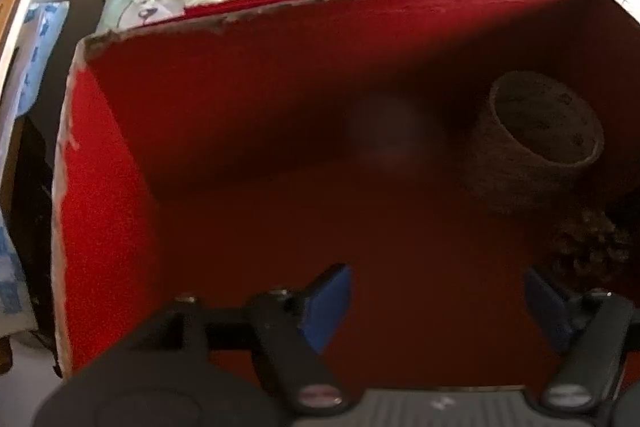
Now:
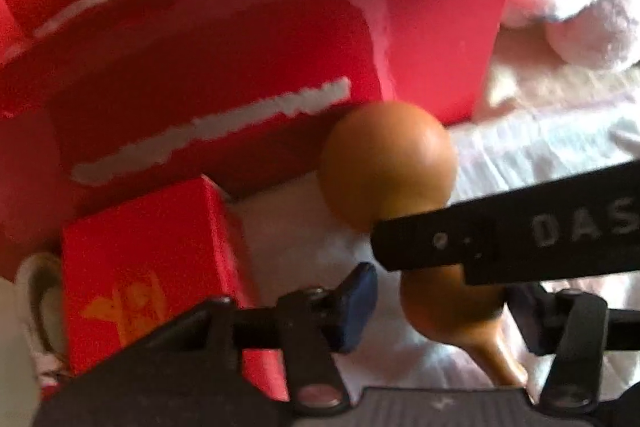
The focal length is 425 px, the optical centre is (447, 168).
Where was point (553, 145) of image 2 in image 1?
out of view
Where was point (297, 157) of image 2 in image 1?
hidden
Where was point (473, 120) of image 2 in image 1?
out of view
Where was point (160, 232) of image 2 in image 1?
out of view
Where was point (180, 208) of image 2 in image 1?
out of view
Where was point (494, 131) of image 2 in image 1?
out of view
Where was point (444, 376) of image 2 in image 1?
out of view
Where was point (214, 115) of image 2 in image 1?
hidden
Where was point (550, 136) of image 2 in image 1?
out of view
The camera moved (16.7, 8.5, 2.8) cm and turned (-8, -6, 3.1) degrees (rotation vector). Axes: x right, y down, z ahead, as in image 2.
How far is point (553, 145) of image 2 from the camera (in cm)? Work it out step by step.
In image 1: out of view, so can't triangulate
Depth by eye ~ 22.7 cm
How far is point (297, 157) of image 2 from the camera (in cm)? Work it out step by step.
In image 1: hidden, so can't triangulate
Depth by eye ~ 18.1 cm
